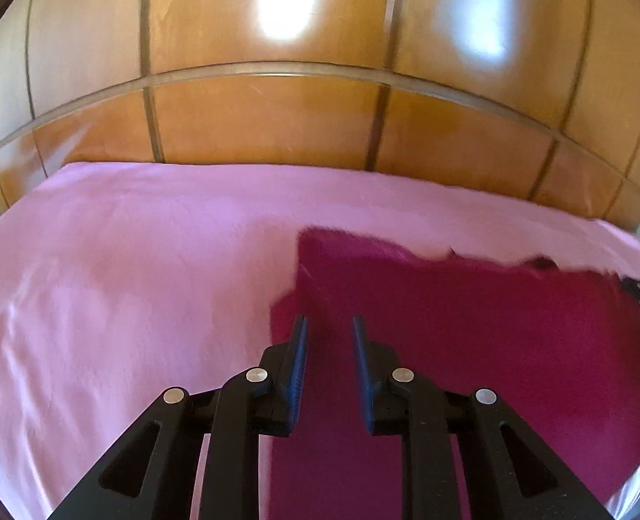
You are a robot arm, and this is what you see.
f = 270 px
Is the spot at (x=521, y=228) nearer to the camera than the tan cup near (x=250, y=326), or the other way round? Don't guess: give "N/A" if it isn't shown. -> N/A
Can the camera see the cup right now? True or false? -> false
Point to a pink bedsheet. Don't guess: give "N/A" if it isn't shown. -> (x=132, y=271)
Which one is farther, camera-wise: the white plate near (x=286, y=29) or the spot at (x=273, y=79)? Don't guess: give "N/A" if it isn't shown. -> N/A
Next: the spot at (x=181, y=173) or the dark magenta garment near (x=464, y=337), which is closer to the camera? Don't guess: give "N/A" if it isn't shown. -> dark magenta garment near (x=464, y=337)
